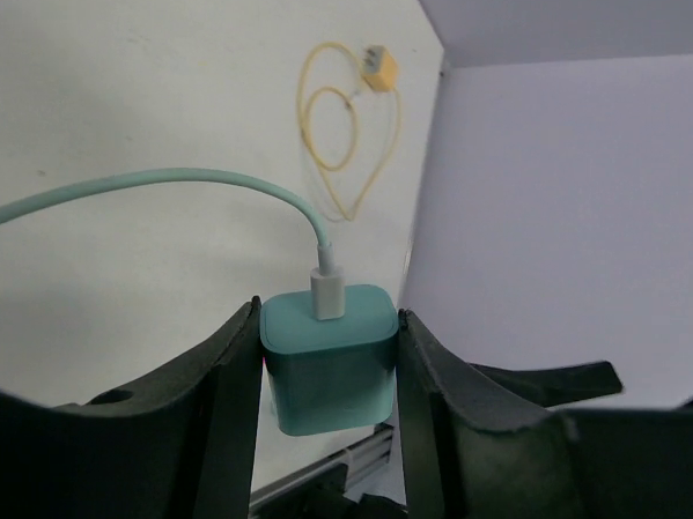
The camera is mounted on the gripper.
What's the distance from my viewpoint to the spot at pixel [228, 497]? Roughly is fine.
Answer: 10cm
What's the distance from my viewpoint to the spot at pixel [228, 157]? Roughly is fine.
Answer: 40cm
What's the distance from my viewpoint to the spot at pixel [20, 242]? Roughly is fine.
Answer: 27cm
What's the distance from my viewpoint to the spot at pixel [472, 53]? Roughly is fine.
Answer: 82cm
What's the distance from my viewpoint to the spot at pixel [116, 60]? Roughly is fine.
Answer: 30cm
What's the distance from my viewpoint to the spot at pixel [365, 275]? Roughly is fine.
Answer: 67cm
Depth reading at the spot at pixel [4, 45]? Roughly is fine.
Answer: 25cm
